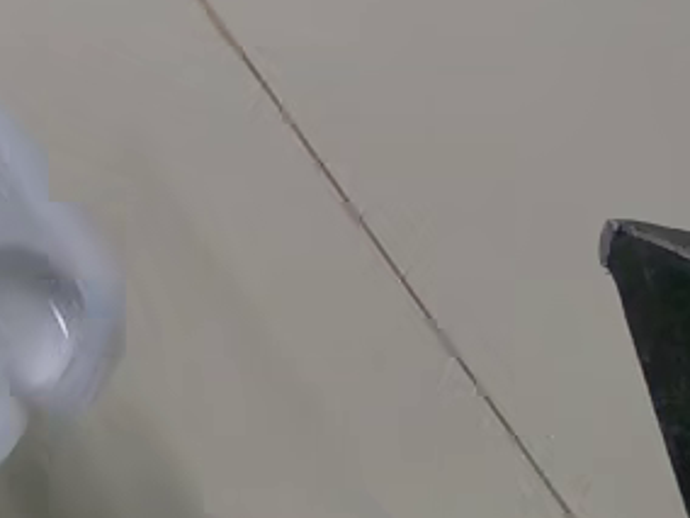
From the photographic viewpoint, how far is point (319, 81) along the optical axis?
16.56 inches

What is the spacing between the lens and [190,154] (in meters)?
0.373

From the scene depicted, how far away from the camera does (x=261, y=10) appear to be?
454 millimetres

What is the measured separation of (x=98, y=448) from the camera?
277 mm

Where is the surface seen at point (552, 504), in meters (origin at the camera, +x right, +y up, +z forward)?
(0.059, -0.070, 0.293)

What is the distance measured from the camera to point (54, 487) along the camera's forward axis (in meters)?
0.266

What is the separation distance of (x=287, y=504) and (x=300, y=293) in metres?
0.081

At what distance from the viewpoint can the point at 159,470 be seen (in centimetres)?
27.6

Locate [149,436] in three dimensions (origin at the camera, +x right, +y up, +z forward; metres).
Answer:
(-0.059, -0.053, 0.283)

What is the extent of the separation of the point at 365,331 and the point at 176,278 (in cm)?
6.7

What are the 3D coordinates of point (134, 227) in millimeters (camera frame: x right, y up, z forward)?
(-77, 11, 341)

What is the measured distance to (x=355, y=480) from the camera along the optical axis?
287mm

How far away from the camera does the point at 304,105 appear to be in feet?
1.333

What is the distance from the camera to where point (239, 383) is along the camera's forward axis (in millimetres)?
302

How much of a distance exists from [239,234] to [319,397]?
0.244 ft
